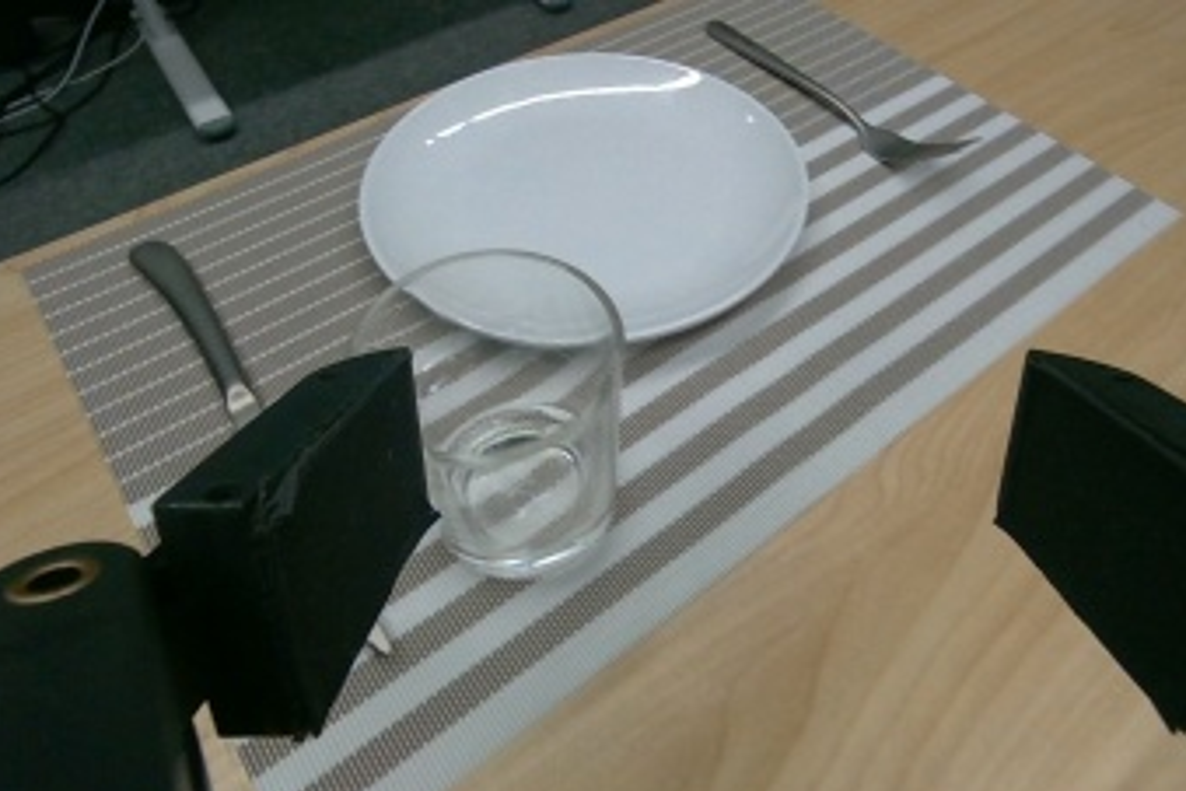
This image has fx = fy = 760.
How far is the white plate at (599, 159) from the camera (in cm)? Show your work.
Real size ≈ 20.2 cm
Opposite edges: (388, 135), (795, 237)
Size in pixels = √((795 − 388)² + (237 − 135)²) = 420 px
Distance = focal length × real size / size in pixels = 760 × 20.2 / 420 = 36.6 cm
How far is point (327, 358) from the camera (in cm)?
30.7
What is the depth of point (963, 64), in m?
0.439
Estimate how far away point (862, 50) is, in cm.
44.5
